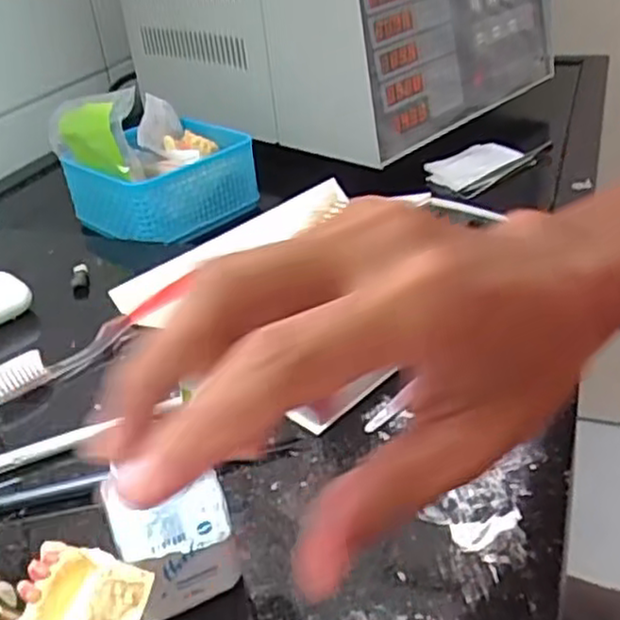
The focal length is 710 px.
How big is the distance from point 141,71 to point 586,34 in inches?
24.51

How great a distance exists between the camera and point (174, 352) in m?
0.169

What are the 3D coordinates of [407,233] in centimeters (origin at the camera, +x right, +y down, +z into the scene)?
(2.5, -2.0, 18.1)

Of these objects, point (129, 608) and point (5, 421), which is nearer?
point (129, 608)

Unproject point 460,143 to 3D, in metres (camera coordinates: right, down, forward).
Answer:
(0.148, -0.164, 0.686)

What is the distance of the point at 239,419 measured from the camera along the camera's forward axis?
155mm

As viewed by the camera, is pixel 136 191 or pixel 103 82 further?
pixel 103 82

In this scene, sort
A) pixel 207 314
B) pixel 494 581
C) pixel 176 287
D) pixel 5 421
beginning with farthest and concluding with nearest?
pixel 176 287, pixel 5 421, pixel 494 581, pixel 207 314

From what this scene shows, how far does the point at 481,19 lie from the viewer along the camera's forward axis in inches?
27.16

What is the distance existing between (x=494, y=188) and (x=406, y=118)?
4.00 inches

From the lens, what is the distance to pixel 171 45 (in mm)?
745

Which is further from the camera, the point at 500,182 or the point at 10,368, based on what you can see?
the point at 500,182

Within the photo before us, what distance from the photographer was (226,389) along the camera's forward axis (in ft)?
0.512

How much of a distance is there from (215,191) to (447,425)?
1.460ft

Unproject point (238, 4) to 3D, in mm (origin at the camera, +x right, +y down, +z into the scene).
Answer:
(-68, -292, 659)

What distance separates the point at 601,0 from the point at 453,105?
47.4cm

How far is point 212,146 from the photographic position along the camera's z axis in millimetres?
643

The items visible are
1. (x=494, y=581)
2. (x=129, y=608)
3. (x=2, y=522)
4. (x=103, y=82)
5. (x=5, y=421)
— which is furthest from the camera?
(x=103, y=82)

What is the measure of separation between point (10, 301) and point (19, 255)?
0.127 metres

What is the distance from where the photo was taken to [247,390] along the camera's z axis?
154 millimetres

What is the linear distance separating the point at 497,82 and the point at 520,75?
49mm

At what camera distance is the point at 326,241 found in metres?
0.180

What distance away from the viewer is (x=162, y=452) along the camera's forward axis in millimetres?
157
